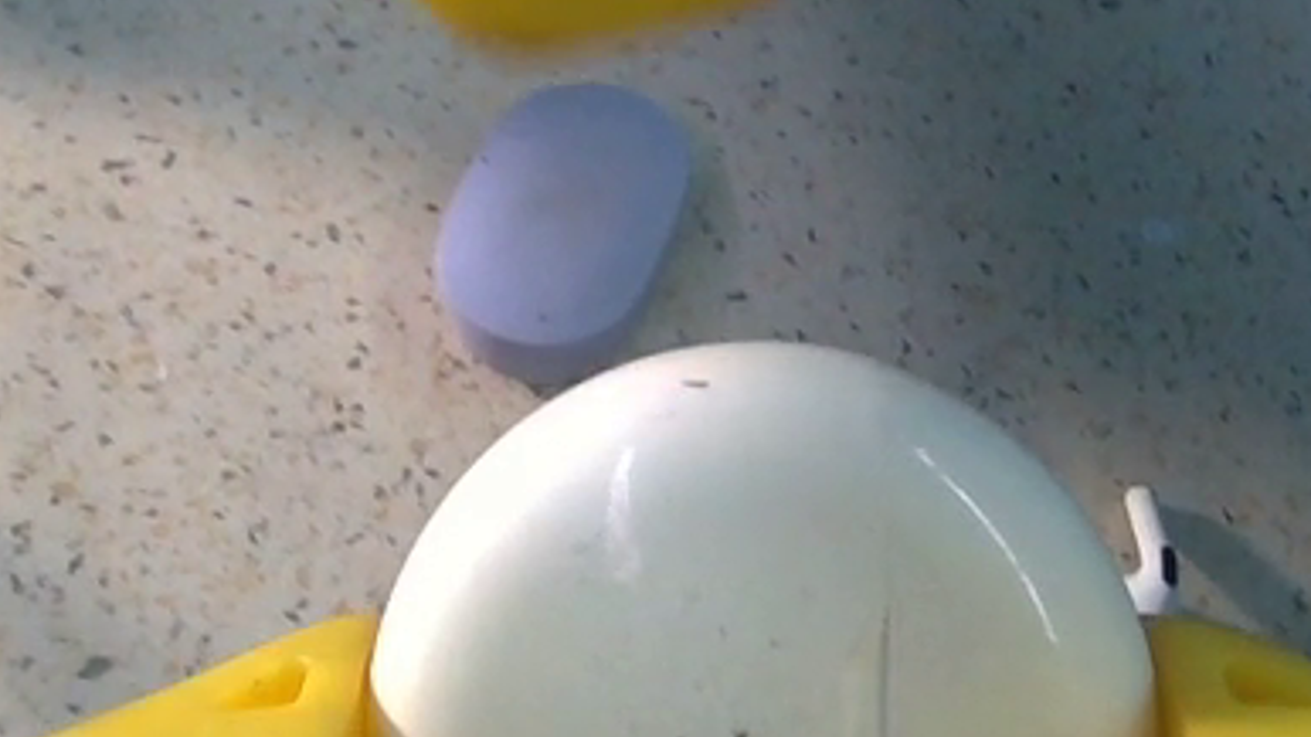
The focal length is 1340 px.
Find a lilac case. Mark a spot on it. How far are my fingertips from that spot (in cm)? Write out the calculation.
Where the fingertips would meet: at (768, 701), depth ≈ 9.3 cm
Lilac case: at (558, 225), depth ≈ 24.5 cm
Forward = object depth - fingertip depth = 24.5 - 9.3 = 15.2 cm
Right of the fingertips ≈ -3.6 cm
Down from the fingertips ≈ -3.1 cm
Distance = √(forward² + right² + down²) = √(15.2² + (-3.6)² + (-3.1)²) = 15.9 cm
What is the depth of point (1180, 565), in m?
0.253
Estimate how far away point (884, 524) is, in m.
0.077
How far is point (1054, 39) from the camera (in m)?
0.317
